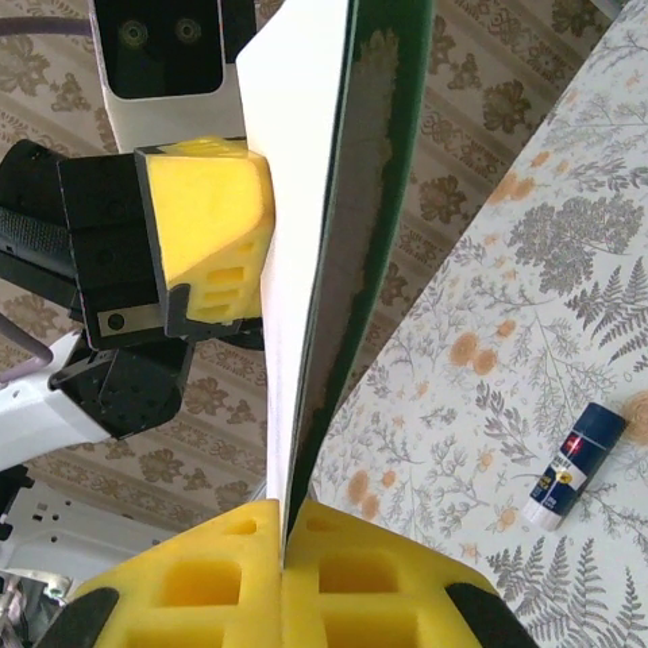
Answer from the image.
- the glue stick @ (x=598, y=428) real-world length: 9.6 centimetres
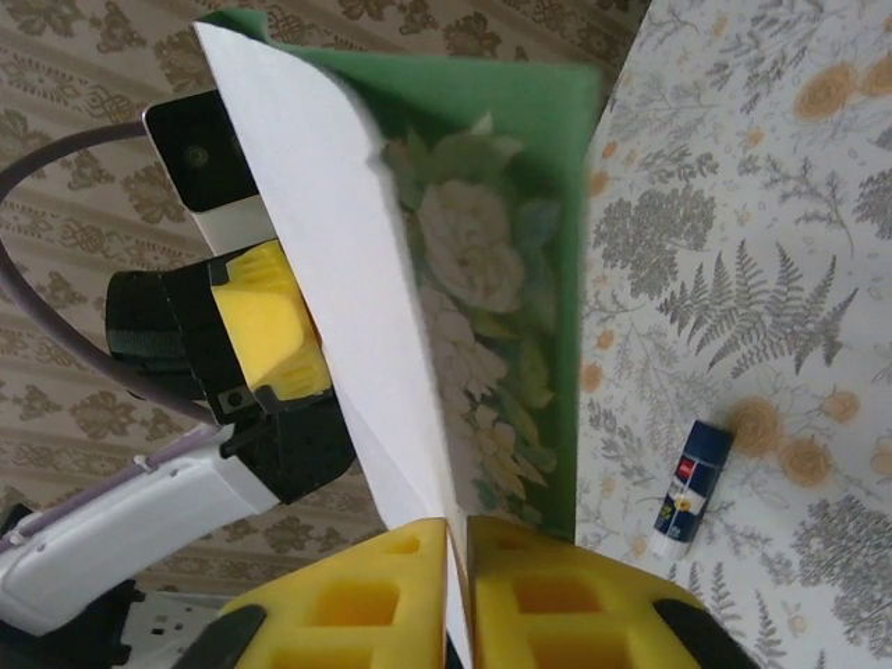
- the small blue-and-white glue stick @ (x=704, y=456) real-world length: 9.6 centimetres
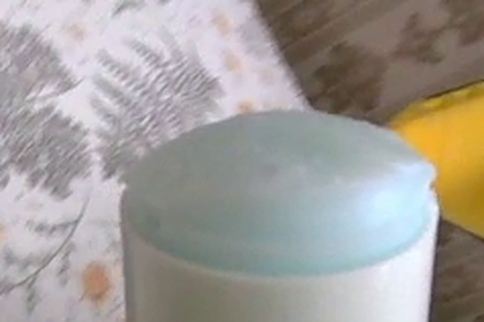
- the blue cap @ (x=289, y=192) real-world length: 2.1 centimetres
